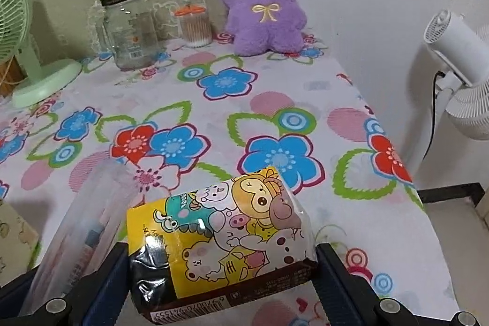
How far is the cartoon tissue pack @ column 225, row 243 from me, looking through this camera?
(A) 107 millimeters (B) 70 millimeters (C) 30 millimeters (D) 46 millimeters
A
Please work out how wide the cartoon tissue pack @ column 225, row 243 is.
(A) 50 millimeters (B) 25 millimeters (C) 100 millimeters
A
